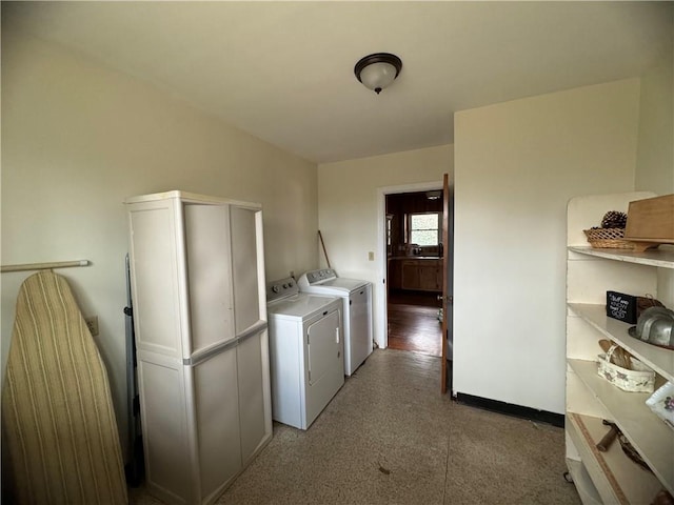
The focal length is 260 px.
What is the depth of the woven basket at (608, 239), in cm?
125.7
